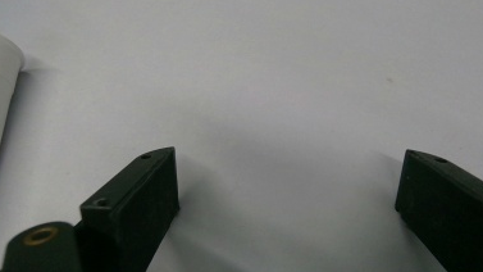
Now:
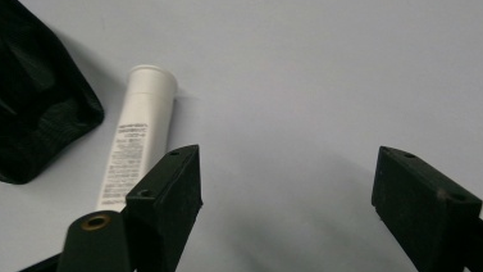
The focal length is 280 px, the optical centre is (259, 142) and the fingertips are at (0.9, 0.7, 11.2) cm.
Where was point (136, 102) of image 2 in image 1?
out of view
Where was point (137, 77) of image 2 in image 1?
out of view
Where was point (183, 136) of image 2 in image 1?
[34, 116]
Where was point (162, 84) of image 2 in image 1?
out of view
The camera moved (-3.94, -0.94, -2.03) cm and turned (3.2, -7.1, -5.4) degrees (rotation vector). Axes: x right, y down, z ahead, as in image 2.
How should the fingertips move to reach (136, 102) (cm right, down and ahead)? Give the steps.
In image 1: out of view, so can't triangulate
Estimated depth ≈ 13.4 cm
Right of the camera = (x - centre x) * depth / focal length = (136 - 259) * 13.4 / 280 = -5.9 cm
Down from the camera = (y - centre y) * depth / focal length = (102 - 142) * 13.4 / 280 = -1.9 cm
From the fingertips = (right, down, depth) - fingertips = (-5.9, -1.9, 13.4) - (0.9, 0.7, 11.2) = (-6.8, -2.6, 2.2) cm
Is that point where the fingertips would close? no
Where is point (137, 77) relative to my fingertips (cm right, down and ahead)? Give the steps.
In image 1: out of view, so can't triangulate
Estimated depth ≈ 14.1 cm
Right of the camera = (x - centre x) * depth / focal length = (137 - 259) * 14.1 / 280 = -6.1 cm
Down from the camera = (y - centre y) * depth / focal length = (77 - 142) * 14.1 / 280 = -3.3 cm
From the fingertips = (right, down, depth) - fingertips = (-6.1, -3.3, 14.1) - (0.9, 0.7, 11.2) = (-7.0, -4.0, 2.9) cm
Is that point where the fingertips would close? no
